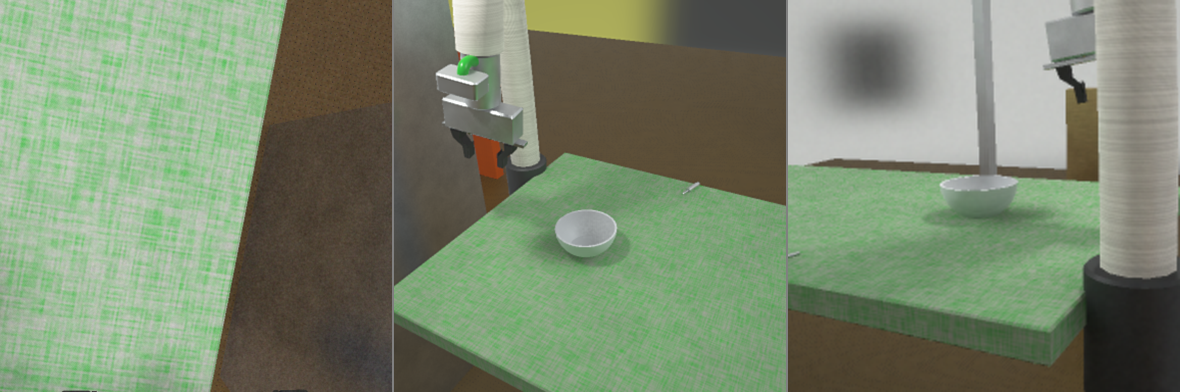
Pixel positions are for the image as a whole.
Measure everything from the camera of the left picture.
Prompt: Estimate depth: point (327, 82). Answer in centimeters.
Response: about 114.9 cm

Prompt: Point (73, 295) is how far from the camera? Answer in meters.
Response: about 0.274 m

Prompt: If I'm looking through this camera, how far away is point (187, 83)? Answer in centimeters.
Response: about 28.1 cm

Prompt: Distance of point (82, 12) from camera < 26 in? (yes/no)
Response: yes

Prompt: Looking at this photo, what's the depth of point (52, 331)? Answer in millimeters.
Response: about 272 mm

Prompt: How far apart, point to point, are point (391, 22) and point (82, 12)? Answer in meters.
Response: about 1.066 m

